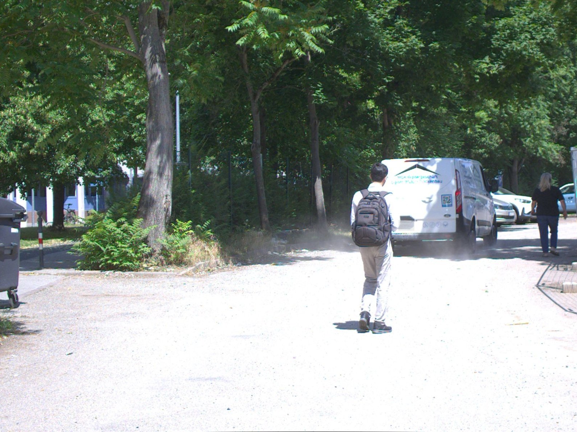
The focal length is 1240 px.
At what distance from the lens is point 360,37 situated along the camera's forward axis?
25817 millimetres

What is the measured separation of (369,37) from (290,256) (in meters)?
4.84

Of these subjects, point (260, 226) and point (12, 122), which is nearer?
point (260, 226)

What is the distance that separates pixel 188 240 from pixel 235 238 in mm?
3593

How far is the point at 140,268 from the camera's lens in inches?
820

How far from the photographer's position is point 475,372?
1046cm

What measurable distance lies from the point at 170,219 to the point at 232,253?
2.09 meters

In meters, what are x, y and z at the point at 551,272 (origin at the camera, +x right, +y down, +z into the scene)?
(4.41, 0.94, 20.64)

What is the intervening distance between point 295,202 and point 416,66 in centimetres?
473

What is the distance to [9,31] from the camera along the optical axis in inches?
840

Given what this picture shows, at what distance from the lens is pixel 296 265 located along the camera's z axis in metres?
22.7

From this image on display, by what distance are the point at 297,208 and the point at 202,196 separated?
304 inches

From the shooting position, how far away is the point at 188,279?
19990mm

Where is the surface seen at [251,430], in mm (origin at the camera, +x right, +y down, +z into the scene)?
(-242, 1373, 7975)

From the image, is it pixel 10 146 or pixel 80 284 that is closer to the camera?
pixel 80 284

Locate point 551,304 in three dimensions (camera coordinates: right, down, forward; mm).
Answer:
(3435, 1144, 16084)

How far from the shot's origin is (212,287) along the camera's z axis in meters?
18.8

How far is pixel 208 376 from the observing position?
33.3 feet

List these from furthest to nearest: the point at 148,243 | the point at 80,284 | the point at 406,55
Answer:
the point at 406,55, the point at 148,243, the point at 80,284

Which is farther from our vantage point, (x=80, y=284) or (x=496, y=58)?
(x=496, y=58)

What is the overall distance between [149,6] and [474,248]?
8.22 metres

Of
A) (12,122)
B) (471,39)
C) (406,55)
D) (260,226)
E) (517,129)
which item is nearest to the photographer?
(260,226)

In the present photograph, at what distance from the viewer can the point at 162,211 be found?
21.3 meters
